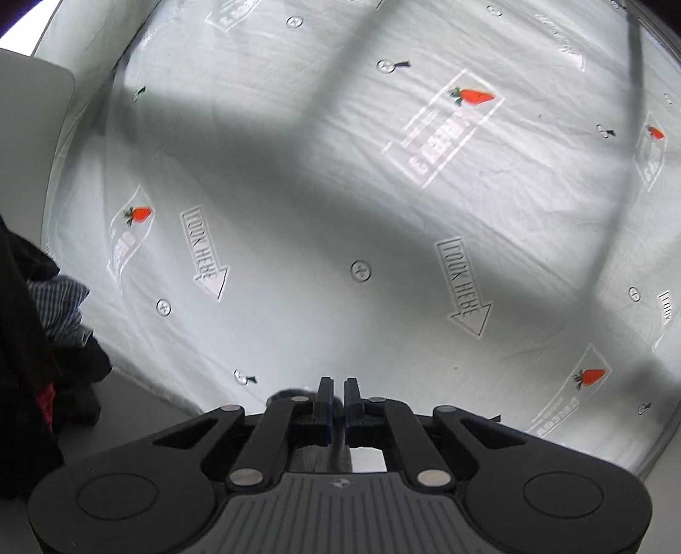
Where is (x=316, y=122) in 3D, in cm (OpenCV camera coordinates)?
(-3.5, -28.1, 41.7)

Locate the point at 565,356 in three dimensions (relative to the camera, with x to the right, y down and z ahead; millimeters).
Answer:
(372, 77, 424)

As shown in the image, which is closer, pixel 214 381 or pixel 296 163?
pixel 296 163

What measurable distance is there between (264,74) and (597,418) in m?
0.878

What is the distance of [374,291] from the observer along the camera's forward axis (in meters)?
0.453

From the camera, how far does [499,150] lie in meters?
0.392

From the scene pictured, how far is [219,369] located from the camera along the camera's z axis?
1.750ft

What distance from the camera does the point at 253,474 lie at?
6.1 cm

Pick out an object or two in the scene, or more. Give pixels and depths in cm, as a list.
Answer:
- white printed sheet (340, 191): 43.5 cm

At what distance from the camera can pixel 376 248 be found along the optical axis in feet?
1.455

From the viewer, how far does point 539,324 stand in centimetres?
43.0

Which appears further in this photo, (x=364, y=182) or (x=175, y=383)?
(x=175, y=383)

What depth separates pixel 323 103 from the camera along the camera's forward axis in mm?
410

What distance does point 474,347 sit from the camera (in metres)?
0.445

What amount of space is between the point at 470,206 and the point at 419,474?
436 millimetres

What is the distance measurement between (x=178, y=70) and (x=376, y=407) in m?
0.665

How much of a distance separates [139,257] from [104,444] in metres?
0.340
